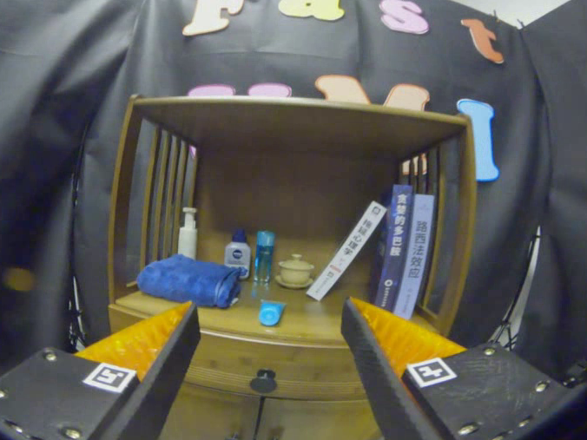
Comparing the spot at pixel (181, 300) with the leaning white book @ (346, 250), the object at greater depth is the leaning white book @ (346, 250).
Comparing the spot at pixel (112, 224) with the countertop @ (309, 320), the nearer to the camera is the spot at pixel (112, 224).
Between the dark round knob @ (262, 382) and the lidded ceramic cup @ (294, 271), the one that lies farther from the camera is the lidded ceramic cup.
